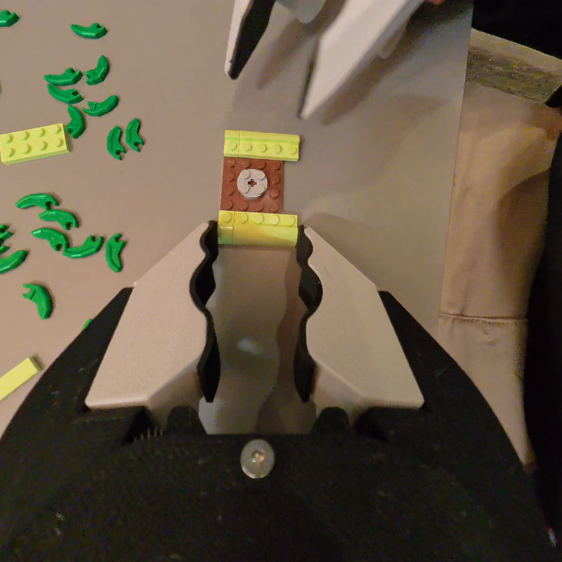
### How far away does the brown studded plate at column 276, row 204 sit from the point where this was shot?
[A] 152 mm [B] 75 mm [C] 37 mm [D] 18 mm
A

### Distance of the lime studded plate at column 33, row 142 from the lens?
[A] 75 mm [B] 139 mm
B

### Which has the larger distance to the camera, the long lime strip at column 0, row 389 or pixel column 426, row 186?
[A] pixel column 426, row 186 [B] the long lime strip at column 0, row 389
A

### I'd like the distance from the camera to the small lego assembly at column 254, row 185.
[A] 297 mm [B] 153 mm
B

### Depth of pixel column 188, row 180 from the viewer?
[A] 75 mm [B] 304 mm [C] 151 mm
C

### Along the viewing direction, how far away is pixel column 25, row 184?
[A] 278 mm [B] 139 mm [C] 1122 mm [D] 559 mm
B

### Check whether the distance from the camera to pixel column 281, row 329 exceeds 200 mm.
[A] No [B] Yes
A

